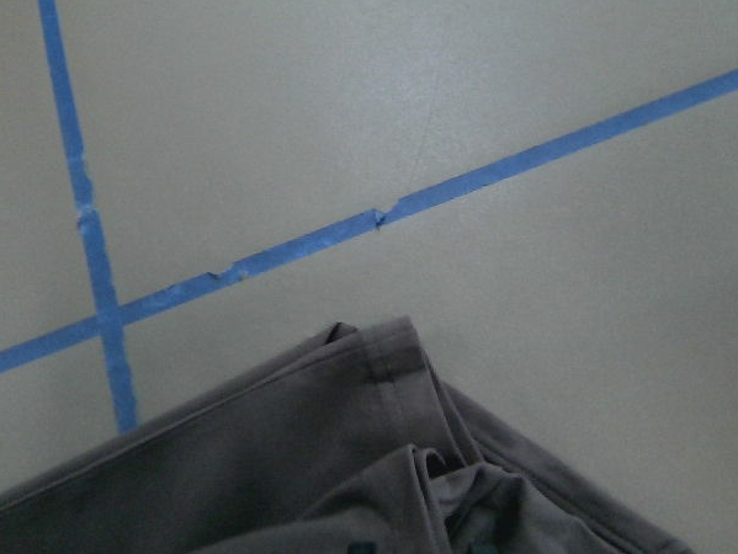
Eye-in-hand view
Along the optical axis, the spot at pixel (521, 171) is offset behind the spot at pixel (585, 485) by 5.6 cm.
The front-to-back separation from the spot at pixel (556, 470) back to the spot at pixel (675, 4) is 8.0 cm.
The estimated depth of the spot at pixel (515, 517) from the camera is 19.1 cm.
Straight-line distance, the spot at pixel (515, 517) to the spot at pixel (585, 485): 3.1 cm.
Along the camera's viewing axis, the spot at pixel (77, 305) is 25.6 cm out.
